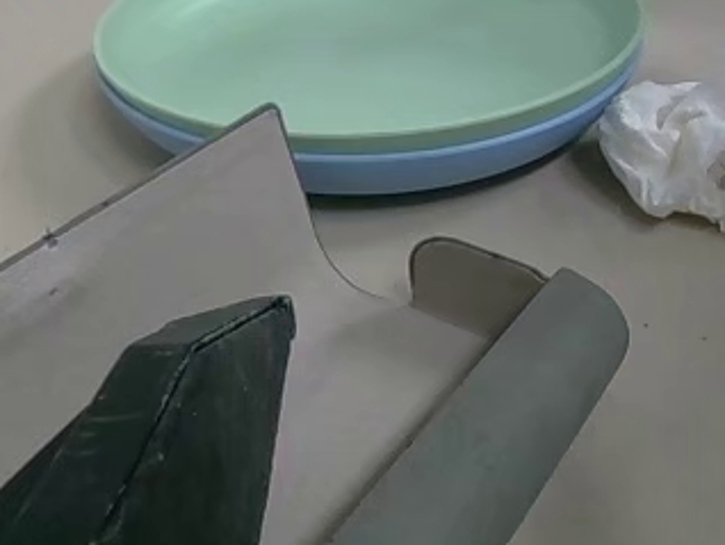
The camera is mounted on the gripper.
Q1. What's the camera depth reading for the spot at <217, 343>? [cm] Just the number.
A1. 8.5

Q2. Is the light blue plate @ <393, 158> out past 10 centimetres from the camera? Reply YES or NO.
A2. YES

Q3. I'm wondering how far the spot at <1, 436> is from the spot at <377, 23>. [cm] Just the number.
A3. 24.9

